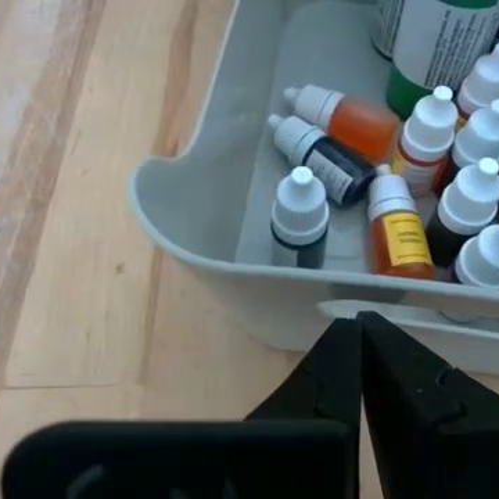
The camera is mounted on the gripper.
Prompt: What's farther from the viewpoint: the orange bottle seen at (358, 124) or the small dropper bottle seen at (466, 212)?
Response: The orange bottle

